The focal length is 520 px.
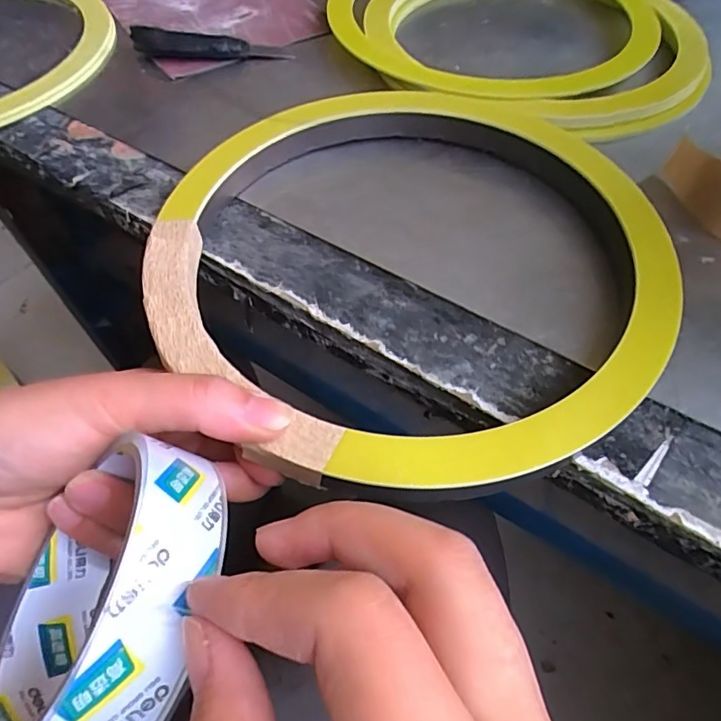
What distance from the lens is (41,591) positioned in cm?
17.4

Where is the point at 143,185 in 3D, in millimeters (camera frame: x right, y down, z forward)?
(-116, -94, 280)

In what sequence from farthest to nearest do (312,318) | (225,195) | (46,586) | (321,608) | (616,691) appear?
(616,691) → (225,195) → (312,318) → (46,586) → (321,608)

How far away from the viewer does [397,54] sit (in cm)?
33.3

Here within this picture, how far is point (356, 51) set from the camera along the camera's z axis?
33.8 cm

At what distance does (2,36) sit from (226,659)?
1.462 feet

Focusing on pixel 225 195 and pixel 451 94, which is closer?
pixel 225 195

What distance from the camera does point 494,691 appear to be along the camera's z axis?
0.097 meters

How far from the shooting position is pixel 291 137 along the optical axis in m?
0.281

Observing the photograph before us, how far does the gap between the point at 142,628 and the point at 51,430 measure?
7.4 cm

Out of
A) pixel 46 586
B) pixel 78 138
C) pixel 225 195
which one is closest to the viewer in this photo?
pixel 46 586

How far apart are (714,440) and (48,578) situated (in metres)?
0.242

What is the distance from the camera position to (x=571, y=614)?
0.812 metres

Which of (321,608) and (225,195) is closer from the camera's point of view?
(321,608)

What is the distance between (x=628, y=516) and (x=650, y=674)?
0.778 m

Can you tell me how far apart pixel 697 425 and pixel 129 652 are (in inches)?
7.98

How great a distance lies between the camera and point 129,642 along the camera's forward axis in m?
0.118

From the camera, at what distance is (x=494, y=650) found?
101 mm

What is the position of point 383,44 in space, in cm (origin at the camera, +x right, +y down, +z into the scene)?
(1.5, -20.3, 33.8)

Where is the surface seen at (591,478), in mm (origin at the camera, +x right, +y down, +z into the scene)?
(84, 43, 190)

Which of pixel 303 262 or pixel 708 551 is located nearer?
pixel 708 551

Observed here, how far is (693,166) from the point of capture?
0.865ft

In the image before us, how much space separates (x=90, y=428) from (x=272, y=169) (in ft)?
0.579
